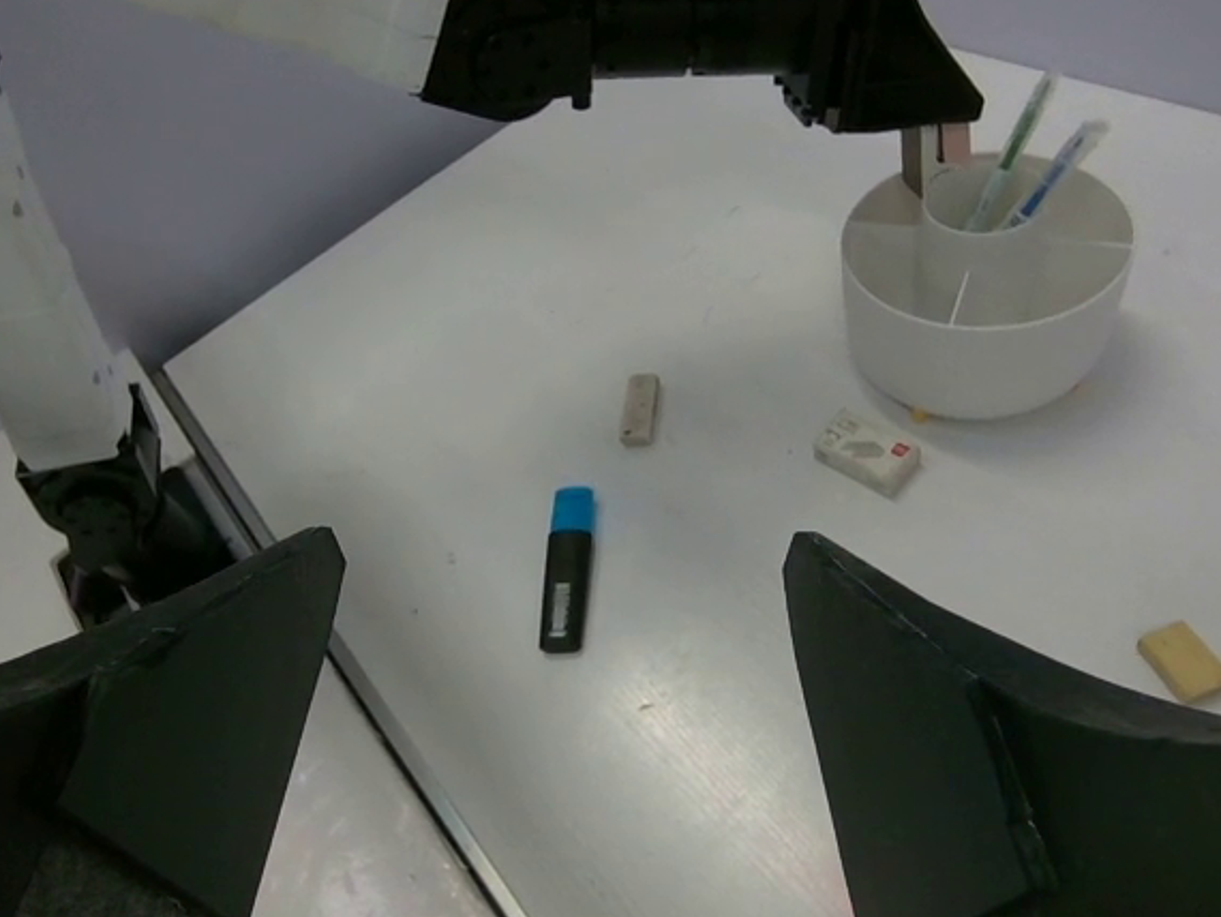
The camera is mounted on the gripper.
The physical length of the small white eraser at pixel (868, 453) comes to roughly 55 mm.
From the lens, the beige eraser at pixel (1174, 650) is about 383 mm away.
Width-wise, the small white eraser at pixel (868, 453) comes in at 35 mm.
